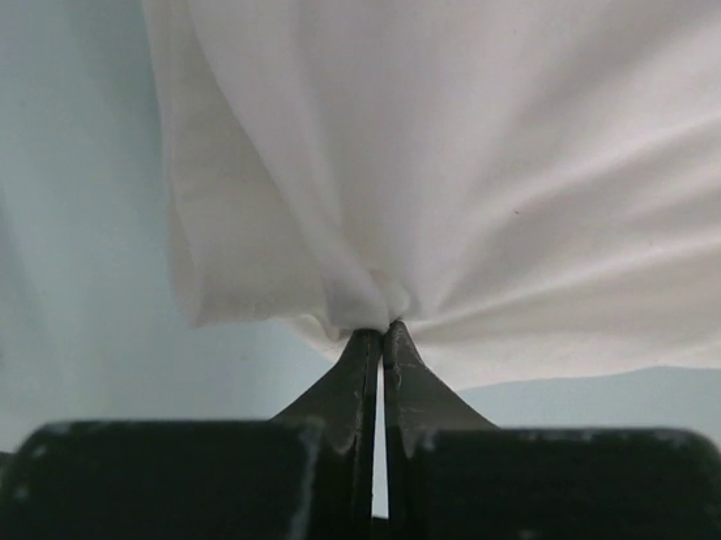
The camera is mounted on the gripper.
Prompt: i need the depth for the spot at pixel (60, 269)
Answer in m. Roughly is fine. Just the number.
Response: 0.19

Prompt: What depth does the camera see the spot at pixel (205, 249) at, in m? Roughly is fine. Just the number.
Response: 0.16

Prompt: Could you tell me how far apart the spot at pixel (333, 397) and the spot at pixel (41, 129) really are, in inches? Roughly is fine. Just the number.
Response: 5

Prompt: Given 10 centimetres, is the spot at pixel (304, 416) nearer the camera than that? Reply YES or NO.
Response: YES.

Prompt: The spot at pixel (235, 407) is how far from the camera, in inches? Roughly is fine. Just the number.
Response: 9

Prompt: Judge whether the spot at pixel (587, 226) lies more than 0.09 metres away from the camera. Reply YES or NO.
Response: YES.

